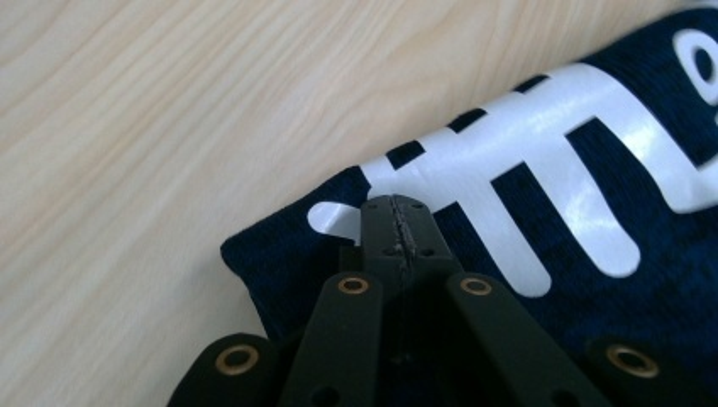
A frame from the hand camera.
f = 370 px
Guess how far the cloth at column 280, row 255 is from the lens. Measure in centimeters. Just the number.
9.6
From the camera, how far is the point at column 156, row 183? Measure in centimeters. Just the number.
12.1
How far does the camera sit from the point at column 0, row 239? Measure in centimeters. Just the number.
11.1
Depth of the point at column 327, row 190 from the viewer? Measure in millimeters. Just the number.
106
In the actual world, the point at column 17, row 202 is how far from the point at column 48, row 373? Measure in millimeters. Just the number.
53
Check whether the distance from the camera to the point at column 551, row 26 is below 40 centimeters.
yes
